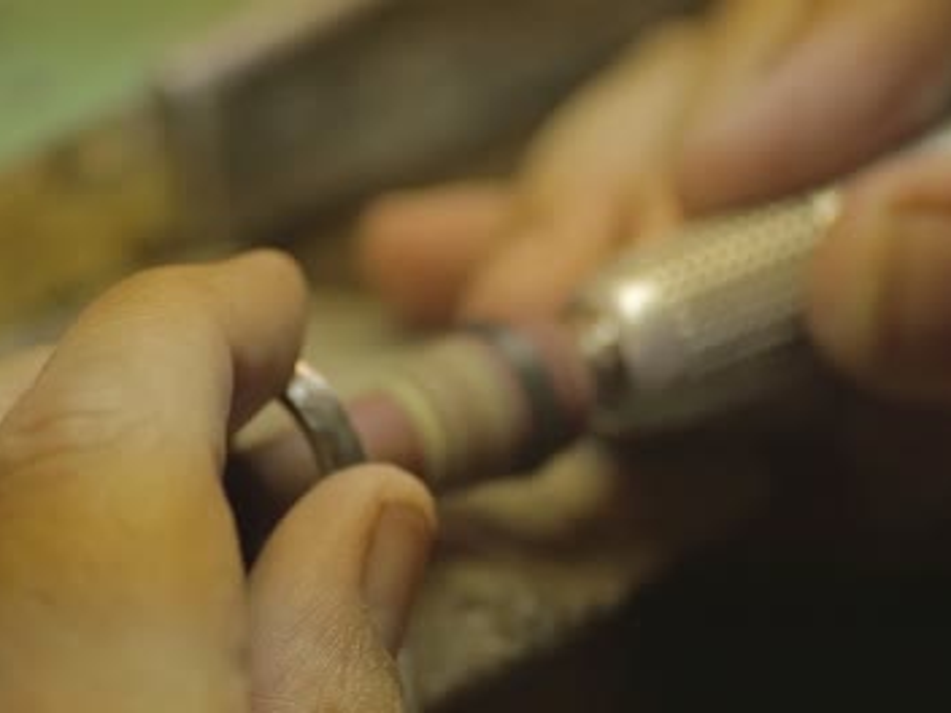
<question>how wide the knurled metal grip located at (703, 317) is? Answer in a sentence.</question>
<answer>To fit around the knurled metal grip located at (703, 317), the fingers should spread 0.7 inches.</answer>
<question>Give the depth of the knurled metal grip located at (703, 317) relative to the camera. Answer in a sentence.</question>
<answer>The camera is separated from the knurled metal grip located at (703, 317) by 9.3 inches.</answer>
